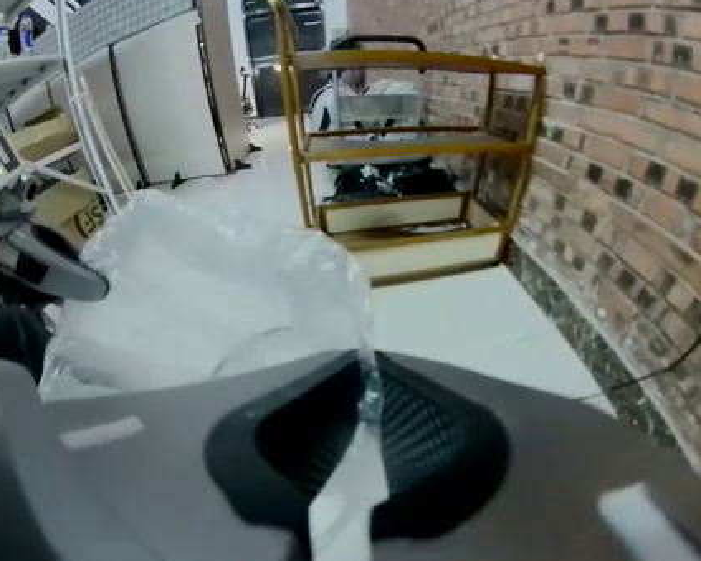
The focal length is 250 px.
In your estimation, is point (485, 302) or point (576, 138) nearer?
point (576, 138)

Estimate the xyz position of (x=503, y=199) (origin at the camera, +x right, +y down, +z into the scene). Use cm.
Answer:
(55.6, -27.8, 78.1)

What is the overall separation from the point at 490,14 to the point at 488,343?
43.42 inches

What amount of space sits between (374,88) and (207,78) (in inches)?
47.91

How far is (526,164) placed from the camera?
58.6 centimetres

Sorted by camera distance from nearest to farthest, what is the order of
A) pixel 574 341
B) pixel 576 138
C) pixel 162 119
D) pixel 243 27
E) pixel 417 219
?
1. pixel 576 138
2. pixel 574 341
3. pixel 417 219
4. pixel 162 119
5. pixel 243 27

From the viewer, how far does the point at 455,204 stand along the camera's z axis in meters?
0.94

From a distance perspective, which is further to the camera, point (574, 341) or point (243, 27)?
point (243, 27)

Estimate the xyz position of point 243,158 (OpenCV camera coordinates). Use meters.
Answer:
(-1.043, -1.136, 2.117)

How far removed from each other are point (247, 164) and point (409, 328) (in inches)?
75.51

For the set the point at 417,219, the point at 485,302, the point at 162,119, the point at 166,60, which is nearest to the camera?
the point at 485,302

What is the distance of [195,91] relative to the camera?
1.34 metres

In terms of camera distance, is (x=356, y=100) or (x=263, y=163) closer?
(x=356, y=100)

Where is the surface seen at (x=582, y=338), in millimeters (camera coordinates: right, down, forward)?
(609, 183, 523)

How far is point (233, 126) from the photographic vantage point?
5.976 ft

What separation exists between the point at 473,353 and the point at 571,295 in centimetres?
31.9

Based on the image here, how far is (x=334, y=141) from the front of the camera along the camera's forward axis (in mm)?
602

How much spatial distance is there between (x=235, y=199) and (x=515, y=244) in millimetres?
1511

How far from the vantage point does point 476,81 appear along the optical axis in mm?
720

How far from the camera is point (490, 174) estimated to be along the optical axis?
0.82m

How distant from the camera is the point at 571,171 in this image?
0.47m

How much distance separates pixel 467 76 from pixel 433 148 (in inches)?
25.64

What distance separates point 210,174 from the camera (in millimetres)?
1799
